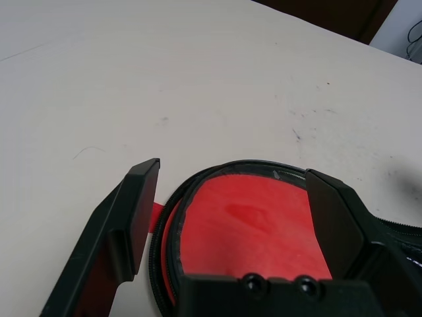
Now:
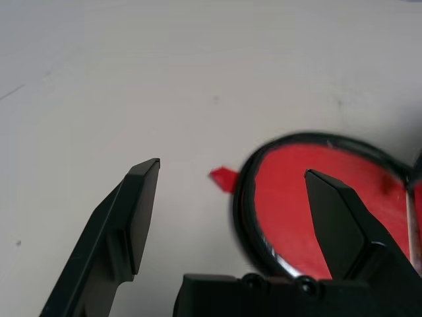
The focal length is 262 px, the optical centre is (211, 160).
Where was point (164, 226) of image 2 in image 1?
hidden
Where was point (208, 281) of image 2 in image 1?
on the gripper
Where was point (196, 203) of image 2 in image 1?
hidden
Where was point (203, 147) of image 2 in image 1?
hidden
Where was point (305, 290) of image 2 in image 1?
on the gripper
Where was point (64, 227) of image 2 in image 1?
out of view
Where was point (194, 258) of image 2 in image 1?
out of view
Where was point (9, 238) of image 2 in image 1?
out of view
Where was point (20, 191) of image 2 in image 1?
out of view
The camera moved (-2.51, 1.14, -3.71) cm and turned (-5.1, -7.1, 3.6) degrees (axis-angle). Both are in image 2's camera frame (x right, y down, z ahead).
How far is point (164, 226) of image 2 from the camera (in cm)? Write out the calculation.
Match in image 1: hidden, so can't triangulate
Depth by eye ≈ 23.2 cm
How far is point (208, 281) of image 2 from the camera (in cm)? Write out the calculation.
Match in image 1: it moves with the camera, so can't triangulate
Depth by eye ≈ 6.0 cm
